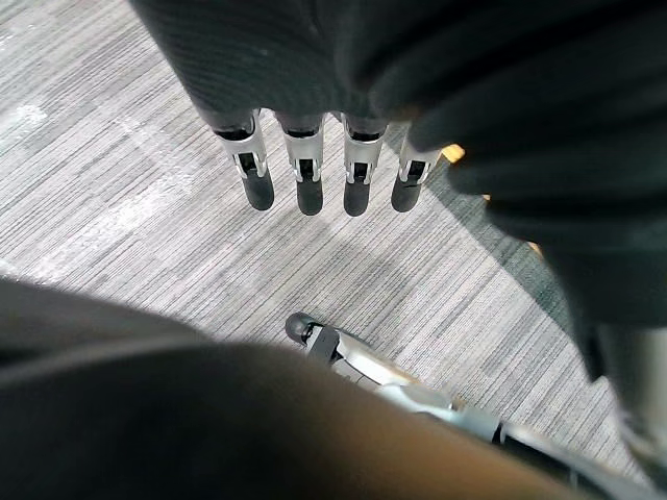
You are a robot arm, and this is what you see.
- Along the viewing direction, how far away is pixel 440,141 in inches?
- About 3.5 inches
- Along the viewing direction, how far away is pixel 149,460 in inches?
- About 3.3 inches
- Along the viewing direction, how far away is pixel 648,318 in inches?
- About 2.9 inches
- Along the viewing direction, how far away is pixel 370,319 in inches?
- About 24.3 inches
